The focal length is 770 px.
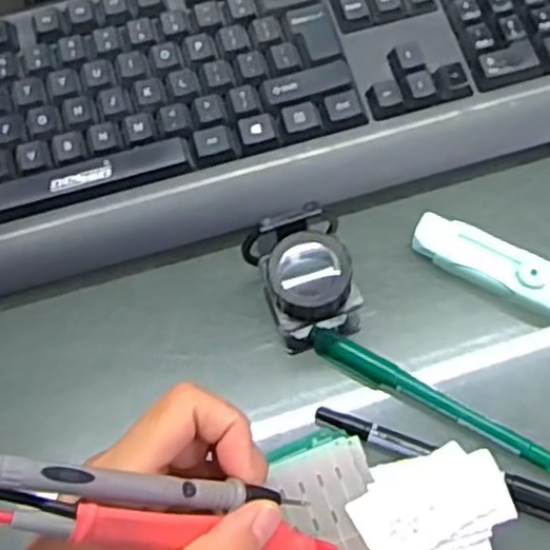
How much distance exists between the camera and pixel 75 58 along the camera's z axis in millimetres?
427

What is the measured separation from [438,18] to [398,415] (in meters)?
0.222

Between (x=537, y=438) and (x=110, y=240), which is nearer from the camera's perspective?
(x=537, y=438)

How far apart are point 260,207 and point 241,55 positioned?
0.278ft

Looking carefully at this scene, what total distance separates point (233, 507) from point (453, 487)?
10.3 cm

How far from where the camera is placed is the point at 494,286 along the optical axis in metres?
0.382

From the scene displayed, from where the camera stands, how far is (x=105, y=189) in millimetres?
402

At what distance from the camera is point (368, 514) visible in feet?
1.065

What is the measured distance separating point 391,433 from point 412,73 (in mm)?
193

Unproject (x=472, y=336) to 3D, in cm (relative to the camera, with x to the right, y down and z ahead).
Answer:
(10.0, 3.1, 38.8)

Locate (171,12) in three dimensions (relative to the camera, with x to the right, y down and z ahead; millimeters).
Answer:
(-58, -147, 435)

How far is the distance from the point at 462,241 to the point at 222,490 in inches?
7.29

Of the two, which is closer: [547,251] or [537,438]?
[537,438]

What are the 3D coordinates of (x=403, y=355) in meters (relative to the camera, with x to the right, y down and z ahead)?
(0.064, 0.040, 0.385)

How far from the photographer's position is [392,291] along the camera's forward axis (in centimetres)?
39.8

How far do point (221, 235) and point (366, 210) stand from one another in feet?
0.258

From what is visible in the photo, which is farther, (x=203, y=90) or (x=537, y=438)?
(x=203, y=90)

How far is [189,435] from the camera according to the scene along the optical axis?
0.281m

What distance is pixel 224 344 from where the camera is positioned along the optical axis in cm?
39.4

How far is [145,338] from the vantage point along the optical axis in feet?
1.301

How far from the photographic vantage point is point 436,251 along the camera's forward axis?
39.1cm
